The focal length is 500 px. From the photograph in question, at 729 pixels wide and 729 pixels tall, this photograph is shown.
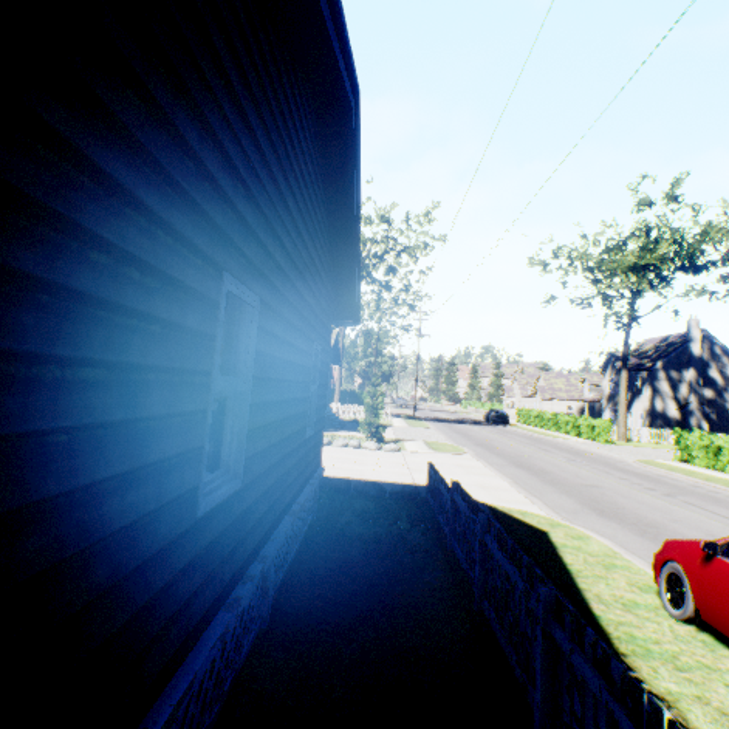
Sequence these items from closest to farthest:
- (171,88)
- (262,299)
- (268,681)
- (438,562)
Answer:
(171,88) < (262,299) < (268,681) < (438,562)

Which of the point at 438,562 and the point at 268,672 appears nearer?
the point at 268,672

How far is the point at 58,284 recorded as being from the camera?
158 cm

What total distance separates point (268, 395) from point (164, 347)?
2.60 m

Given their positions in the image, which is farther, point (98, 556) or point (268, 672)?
point (268, 672)

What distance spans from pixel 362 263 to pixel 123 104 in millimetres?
42161

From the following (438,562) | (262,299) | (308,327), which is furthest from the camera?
(438,562)

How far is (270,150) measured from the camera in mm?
4202

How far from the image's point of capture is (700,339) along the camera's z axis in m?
51.4

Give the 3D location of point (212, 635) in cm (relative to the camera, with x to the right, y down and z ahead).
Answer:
(-106, 186, 357)

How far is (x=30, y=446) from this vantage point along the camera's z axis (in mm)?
1544

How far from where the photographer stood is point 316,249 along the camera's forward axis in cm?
767

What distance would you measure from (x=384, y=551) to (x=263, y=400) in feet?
17.7

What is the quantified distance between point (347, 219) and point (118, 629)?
295 inches

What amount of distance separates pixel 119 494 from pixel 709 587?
7.14m

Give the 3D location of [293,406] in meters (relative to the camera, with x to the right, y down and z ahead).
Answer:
(-0.97, 0.54, 6.66)

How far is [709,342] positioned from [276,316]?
58364mm

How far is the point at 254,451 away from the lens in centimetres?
463

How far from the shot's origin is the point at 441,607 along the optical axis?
23.2 feet

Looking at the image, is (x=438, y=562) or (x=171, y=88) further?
(x=438, y=562)

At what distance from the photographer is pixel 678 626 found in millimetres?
6948

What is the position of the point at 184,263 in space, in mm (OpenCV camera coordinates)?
(-973, -547, 2599)

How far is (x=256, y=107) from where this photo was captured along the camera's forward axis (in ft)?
12.0
